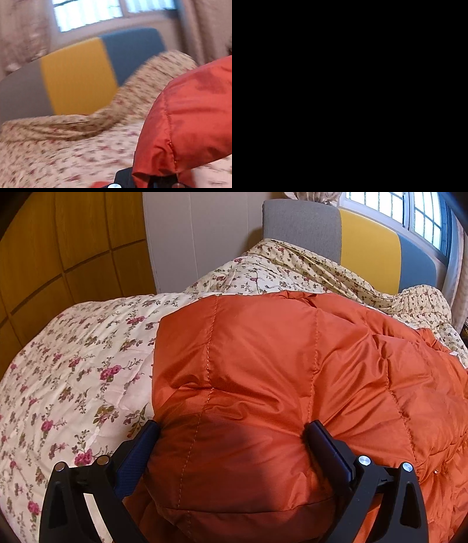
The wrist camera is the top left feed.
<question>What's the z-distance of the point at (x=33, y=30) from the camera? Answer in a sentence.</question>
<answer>From where the picture was taken, the point at (x=33, y=30) is about 96.1 cm away.</answer>
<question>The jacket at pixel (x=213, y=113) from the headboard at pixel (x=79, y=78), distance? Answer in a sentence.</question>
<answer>Between the jacket at pixel (x=213, y=113) and the headboard at pixel (x=79, y=78), the distance is 87.8 cm.</answer>
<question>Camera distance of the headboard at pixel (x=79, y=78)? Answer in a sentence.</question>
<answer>As far as I can tell, the headboard at pixel (x=79, y=78) is 90.8 cm from the camera.</answer>
